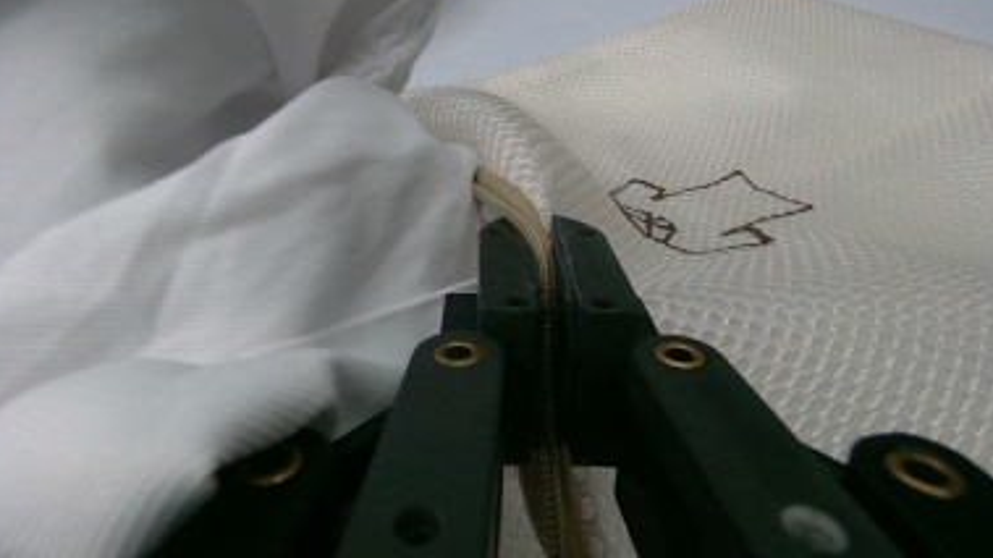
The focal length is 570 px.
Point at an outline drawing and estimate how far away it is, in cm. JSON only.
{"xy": [703, 210], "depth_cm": 22.4}
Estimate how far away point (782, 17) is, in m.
0.29
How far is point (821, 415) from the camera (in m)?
0.14
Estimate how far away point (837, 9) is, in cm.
29.1
